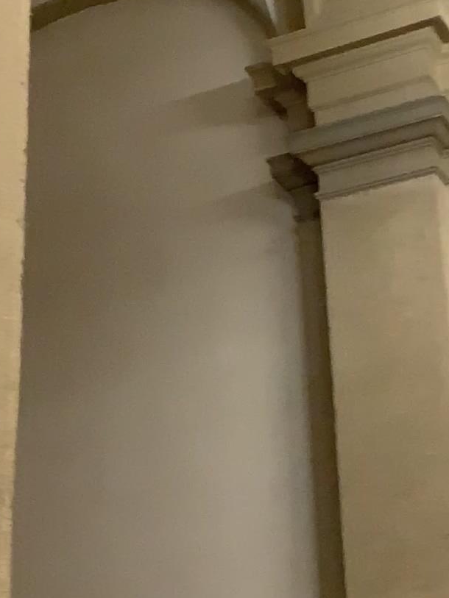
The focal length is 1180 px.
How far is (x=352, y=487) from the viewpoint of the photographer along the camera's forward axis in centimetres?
475

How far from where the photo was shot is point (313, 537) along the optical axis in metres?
4.95

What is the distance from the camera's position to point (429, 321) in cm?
484

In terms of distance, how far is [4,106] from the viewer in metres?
1.66

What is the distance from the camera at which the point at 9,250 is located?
161 cm
